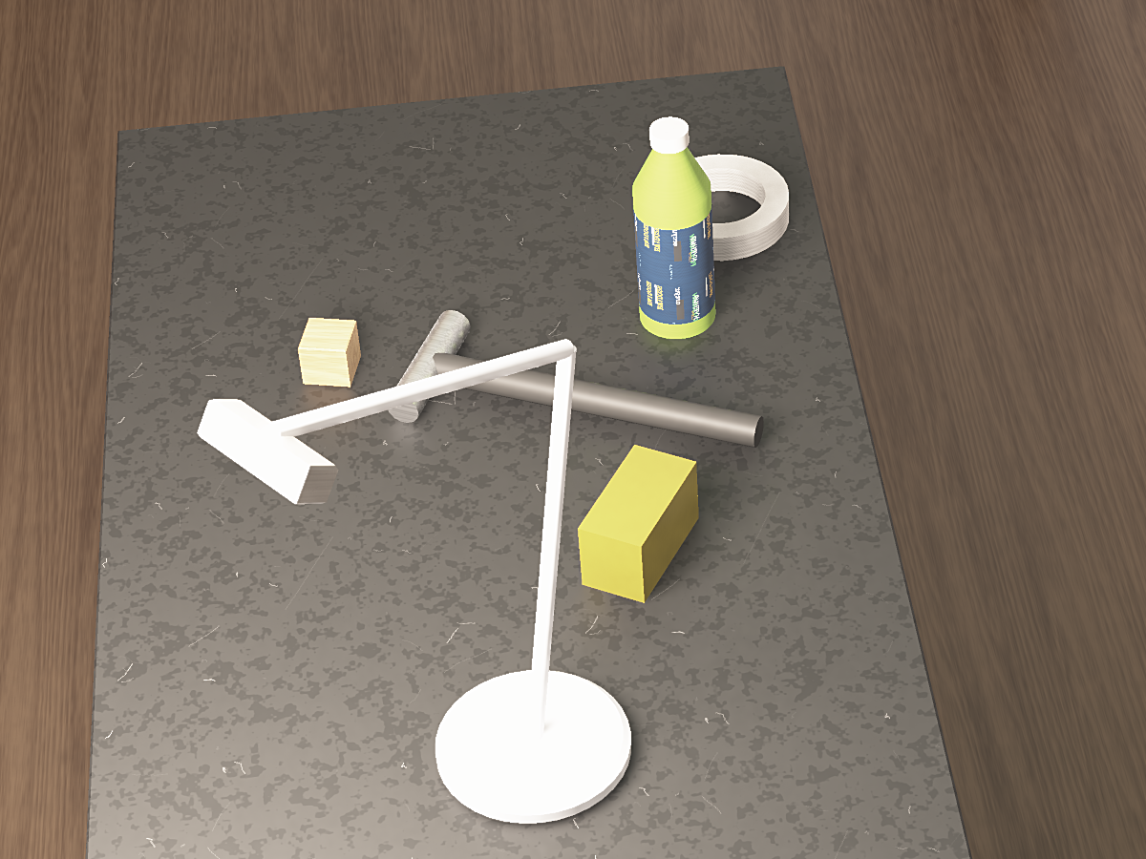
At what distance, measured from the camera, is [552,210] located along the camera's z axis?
2.616 m

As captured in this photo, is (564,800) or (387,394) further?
(564,800)

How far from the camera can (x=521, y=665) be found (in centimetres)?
221.8

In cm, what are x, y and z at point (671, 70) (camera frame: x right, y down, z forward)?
(12.2, -44.3, 380.1)

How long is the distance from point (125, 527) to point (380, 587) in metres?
0.213

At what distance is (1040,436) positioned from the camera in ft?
10.704

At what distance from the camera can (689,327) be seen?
247.4cm

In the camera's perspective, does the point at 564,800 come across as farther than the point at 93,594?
No

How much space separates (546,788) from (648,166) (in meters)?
0.540

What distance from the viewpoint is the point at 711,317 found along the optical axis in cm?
248.7

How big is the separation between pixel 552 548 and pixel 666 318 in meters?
0.463

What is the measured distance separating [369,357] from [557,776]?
0.500m

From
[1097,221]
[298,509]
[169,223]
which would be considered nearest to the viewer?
[298,509]

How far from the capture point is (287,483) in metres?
1.768

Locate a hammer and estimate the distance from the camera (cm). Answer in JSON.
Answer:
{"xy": [584, 392], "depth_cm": 240.1}

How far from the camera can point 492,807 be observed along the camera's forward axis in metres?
2.100

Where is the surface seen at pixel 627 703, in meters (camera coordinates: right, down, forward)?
(0.039, 0.194, 2.184)

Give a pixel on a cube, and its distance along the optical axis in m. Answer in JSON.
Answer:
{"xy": [329, 352], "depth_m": 2.436}

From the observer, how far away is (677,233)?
240.8 centimetres
